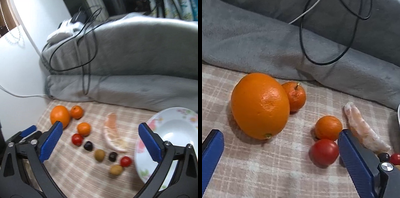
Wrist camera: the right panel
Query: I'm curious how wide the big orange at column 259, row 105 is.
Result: approx. 67 mm
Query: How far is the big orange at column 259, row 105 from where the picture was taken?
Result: approx. 165 mm
